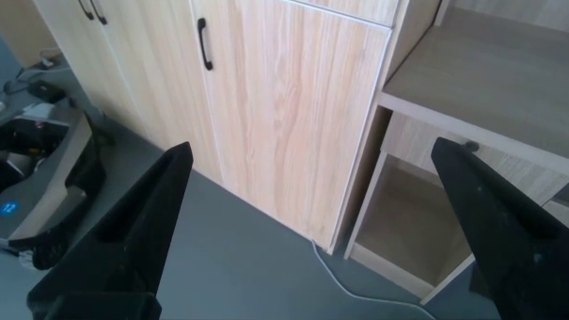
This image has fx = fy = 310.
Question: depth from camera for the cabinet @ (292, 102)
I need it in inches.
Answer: About 26 inches

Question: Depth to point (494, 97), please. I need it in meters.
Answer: About 0.54 meters

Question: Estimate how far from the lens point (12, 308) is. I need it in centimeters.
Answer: About 95 centimeters

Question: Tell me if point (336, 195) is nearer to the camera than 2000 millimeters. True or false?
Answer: True

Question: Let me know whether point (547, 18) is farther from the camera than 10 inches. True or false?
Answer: True

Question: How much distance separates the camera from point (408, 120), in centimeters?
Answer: About 56 centimeters

